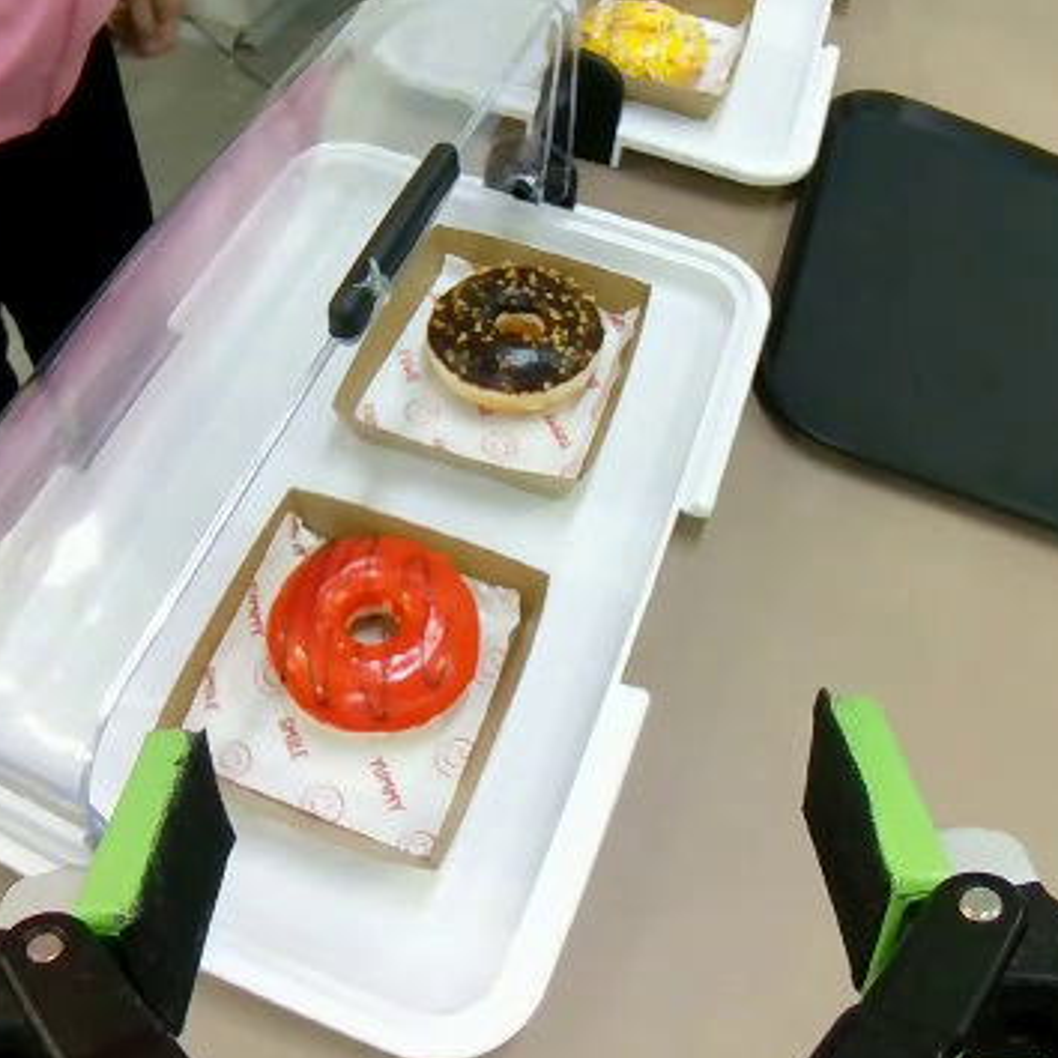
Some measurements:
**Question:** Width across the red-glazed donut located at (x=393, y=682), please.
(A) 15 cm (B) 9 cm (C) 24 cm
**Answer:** (B)

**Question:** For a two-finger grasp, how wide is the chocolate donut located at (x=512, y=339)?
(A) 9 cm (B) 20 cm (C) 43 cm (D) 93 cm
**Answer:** (A)

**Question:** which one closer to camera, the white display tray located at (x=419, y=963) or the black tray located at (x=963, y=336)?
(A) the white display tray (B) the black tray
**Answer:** (A)

